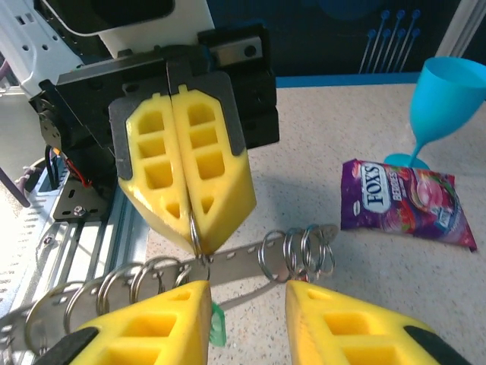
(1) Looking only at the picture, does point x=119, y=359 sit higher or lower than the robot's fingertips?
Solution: In the picture, point x=119, y=359 appears lower than the robot's fingertips.
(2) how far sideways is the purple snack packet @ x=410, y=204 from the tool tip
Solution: Maybe 0.217 meters right.
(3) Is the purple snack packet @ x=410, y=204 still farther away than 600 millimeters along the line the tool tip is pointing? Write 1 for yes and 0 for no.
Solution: 0
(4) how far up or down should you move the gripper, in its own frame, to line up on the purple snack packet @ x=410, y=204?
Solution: Go 0.122 meters down.
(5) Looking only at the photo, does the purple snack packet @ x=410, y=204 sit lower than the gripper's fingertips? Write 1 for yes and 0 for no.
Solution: 0.
